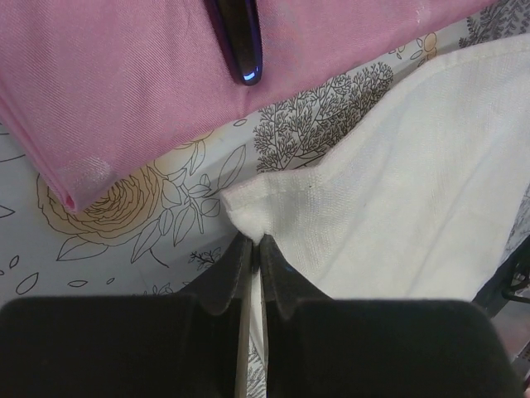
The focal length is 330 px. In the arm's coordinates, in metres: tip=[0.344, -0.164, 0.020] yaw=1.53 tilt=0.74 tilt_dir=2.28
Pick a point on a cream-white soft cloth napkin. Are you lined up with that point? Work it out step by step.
Cream-white soft cloth napkin: at (406, 211)
Spot straight below the gripper: (255, 241)
Error right in the picture ~ 0.120 m
Error up in the picture ~ -0.015 m, after correcting for the viewing angle (in raw pixels, the point is above the landing spot)
Picture right, in the arm's axes = (cos(yaw), sin(yaw)) = (cos(1.53), sin(1.53)) = (0.041, 0.999)
Picture up, in the arm's axes = (-sin(yaw), cos(yaw)) = (-0.999, 0.041)
Move = error right * picture right + error up * picture up = 0.120 * (0.041, 0.999) + (-0.015) * (-0.999, 0.041) = (0.020, 0.119) m
Goal = tip + move = (0.344, -0.164) + (0.020, 0.119) = (0.364, -0.045) m
Length of the move = sqrt(0.020**2 + 0.119**2) = 0.121 m
Lined up (within 0.02 m)? 0.121 >= 0.02, so no
